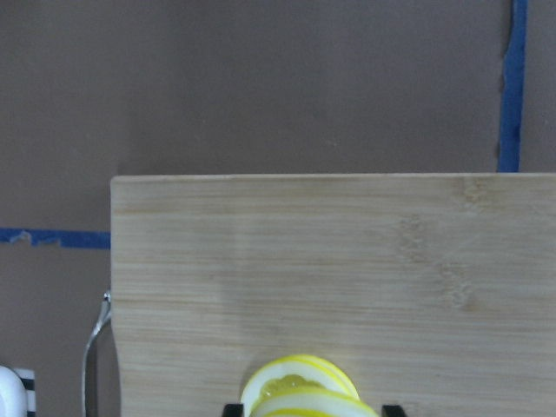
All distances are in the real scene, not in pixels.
Point (x=248, y=80) to point (x=222, y=62), how far? No need to be exact.
2 cm

depth from camera for point (x=524, y=149)
No need to be exact.
20 cm

How far off is point (x=524, y=149) from point (x=160, y=238)? No need to be exact.
20 cm

